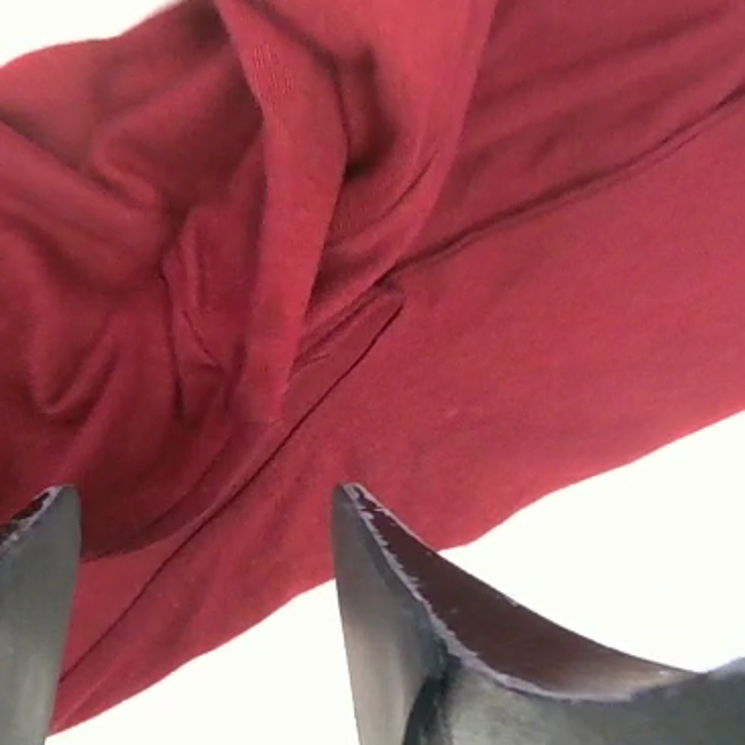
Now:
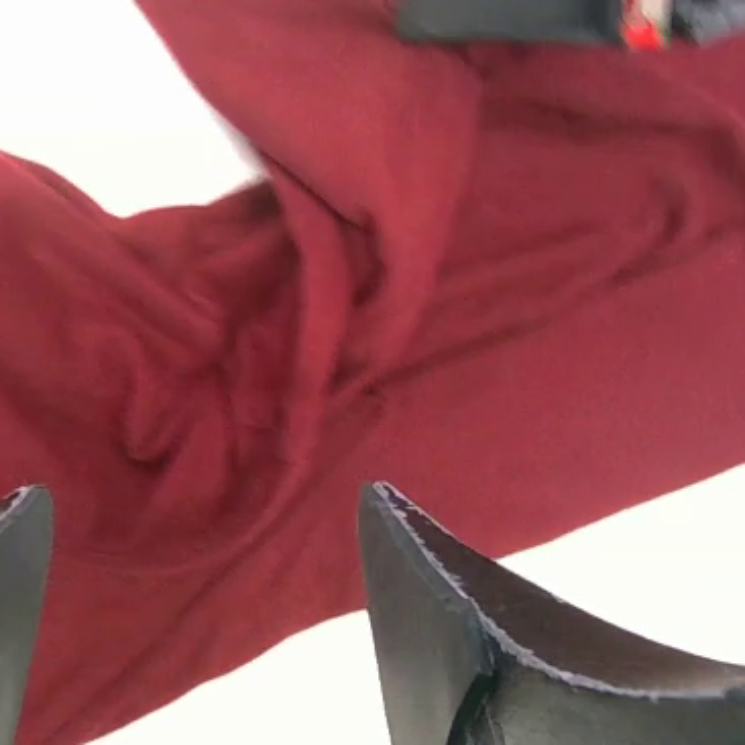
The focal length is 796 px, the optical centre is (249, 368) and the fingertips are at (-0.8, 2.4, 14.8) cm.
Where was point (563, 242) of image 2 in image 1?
[662, 42]
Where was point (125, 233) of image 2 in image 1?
out of view
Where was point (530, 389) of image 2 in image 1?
[610, 262]
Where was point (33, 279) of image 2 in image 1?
out of view
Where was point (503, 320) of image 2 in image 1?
[573, 166]
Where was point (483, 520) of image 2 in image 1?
[542, 440]
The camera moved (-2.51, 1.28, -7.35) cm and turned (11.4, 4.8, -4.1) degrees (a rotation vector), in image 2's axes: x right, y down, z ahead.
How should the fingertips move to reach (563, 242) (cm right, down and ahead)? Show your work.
Same point in image 1: (662, 42)
Lens distortion: small, but the point shifts too little to triangulate reliably
Depth by eye ≈ 28.5 cm
Right of the camera = (x - centre x) × depth / focal length = (563 - 249) × 28.5 / 796 = 11.2 cm
Down from the camera = (y - centre y) × depth / focal length = (242 - 368) × 28.5 / 796 = -4.5 cm
From the fingertips = (right, down, depth) - fingertips = (11.2, -4.5, 28.5) - (-0.8, 2.4, 14.8) = (12.0, -6.9, 13.7) cm
Between the fingers? no
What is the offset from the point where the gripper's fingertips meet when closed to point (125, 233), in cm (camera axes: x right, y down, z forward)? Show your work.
Same point in image 1: out of view, so can't triangulate
Depth by eye ≈ 23.9 cm
Right of the camera = (x - centre x) × depth / focal length = (125 - 249) × 23.9 / 796 = -3.7 cm
Down from the camera = (y - centre y) × depth / focal length = (233 - 368) × 23.9 / 796 = -4.1 cm
From the fingertips = (right, down, depth) - fingertips = (-3.7, -4.1, 23.9) - (-0.8, 2.4, 14.8) = (-2.9, -6.5, 9.1) cm
Between the fingers? no
